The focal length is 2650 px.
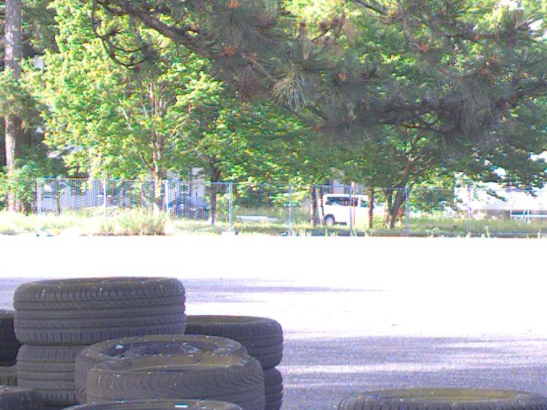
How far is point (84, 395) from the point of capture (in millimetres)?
9864

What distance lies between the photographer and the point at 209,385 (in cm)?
856

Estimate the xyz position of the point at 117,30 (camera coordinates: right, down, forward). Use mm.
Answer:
(-649, -722, 11034)

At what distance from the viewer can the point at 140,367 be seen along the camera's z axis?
9559 mm

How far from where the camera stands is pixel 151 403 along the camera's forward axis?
8.54 meters

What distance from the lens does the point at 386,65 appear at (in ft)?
35.1

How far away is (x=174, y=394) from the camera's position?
8562 millimetres

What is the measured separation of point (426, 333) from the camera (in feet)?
86.9

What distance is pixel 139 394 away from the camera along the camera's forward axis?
8.63 metres

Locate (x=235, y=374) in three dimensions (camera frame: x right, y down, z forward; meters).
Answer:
(-0.13, 0.57, 8.99)

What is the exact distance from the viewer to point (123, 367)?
371 inches
